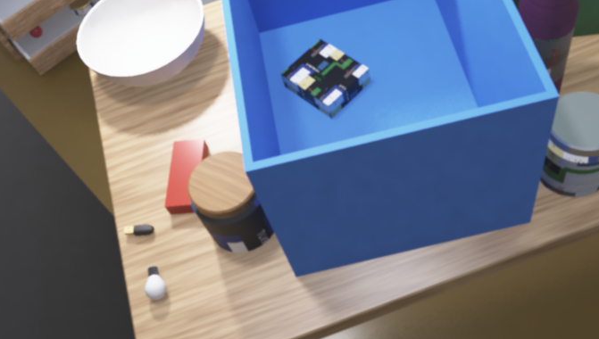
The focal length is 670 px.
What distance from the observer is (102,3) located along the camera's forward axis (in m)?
0.93

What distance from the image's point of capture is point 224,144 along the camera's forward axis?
33.20 inches

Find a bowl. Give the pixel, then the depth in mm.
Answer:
[143, 33], 967 mm

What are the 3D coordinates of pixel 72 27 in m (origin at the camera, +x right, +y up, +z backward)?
(-0.778, 0.489, -2.316)

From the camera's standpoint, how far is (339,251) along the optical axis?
693 millimetres

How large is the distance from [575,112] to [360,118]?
0.26m

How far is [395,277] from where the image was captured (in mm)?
706

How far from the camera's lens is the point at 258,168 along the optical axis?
545 millimetres

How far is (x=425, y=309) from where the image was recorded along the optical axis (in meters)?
1.58

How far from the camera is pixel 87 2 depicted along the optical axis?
2318mm

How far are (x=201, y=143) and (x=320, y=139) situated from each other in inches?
5.76

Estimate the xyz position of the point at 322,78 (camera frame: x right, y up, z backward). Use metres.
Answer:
(0.029, 0.113, -0.830)

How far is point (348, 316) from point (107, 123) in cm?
42.6

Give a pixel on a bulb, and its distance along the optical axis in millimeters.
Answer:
(154,285), 730 millimeters

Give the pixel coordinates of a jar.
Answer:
[228, 203]

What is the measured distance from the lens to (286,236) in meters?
0.65

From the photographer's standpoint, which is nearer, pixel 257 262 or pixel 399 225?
pixel 399 225

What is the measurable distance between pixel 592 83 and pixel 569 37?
0.12 metres
